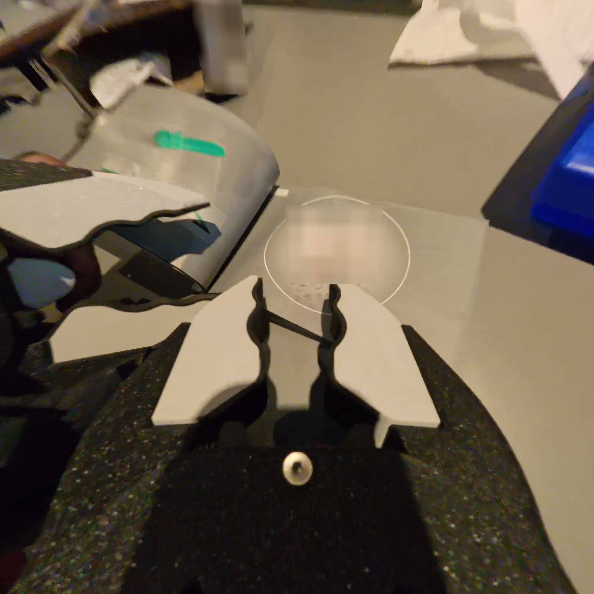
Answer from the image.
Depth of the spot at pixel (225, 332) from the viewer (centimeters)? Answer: Approximately 8.8 centimeters
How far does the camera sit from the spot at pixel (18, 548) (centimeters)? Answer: Approximately 18.9 centimeters
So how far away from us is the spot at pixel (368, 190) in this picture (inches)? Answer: Approximately 8.8 inches
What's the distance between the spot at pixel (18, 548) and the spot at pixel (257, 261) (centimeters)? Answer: Approximately 28.4 centimeters
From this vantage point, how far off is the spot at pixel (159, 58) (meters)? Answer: Approximately 0.387 meters
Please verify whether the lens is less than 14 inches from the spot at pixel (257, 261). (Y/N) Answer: Y
